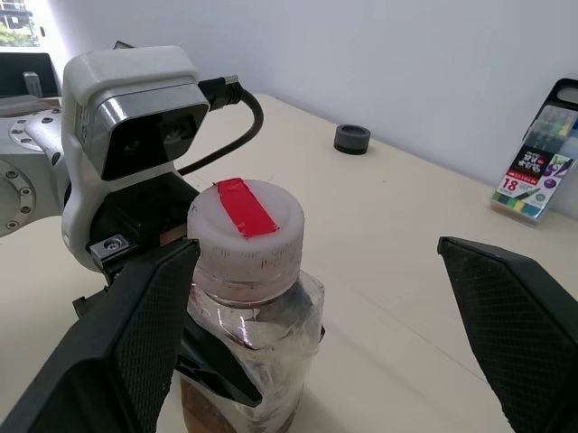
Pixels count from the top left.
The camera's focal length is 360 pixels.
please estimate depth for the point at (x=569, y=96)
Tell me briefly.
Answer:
Around 51.7 cm.
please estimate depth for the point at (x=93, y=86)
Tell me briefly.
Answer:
11.3 cm, roughly.
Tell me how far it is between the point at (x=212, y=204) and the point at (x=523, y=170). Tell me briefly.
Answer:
About 55.4 cm, straight-line.
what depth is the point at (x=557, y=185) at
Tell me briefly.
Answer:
Estimated at 50.3 cm.
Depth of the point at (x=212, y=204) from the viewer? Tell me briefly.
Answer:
13.2 cm.
